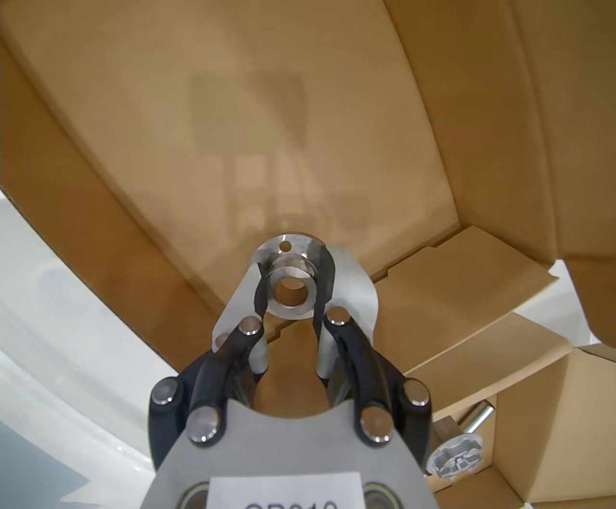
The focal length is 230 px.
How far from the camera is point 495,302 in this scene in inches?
5.45

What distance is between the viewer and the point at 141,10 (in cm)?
11.6

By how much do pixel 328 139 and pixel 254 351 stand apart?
0.13 metres

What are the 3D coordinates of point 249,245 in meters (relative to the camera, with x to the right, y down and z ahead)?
(-0.040, -0.003, 0.168)

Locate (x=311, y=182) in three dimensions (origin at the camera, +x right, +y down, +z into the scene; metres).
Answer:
(0.004, -0.046, 0.160)

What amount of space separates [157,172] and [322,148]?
108 millimetres

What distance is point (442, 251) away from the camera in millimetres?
177

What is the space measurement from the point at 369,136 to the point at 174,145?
12.7 centimetres

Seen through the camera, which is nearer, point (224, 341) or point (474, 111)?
point (224, 341)

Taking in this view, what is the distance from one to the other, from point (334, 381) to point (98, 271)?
0.389 feet

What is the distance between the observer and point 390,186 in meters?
0.17

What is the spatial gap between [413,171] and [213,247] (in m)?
0.15

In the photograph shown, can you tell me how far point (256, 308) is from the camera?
10.0 centimetres

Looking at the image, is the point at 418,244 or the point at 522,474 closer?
the point at 418,244

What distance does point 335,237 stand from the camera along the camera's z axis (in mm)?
176

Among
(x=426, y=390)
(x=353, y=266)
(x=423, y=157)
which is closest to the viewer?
(x=426, y=390)

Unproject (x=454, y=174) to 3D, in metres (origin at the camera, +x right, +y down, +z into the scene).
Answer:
(0.103, -0.052, 0.156)

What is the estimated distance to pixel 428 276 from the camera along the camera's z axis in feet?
0.56

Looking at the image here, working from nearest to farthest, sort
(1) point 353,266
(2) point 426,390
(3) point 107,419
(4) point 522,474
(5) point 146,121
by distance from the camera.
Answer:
(2) point 426,390 < (1) point 353,266 < (5) point 146,121 < (3) point 107,419 < (4) point 522,474

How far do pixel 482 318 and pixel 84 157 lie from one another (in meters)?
0.26

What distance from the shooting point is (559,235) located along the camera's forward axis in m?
0.11

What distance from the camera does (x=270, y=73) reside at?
0.14m
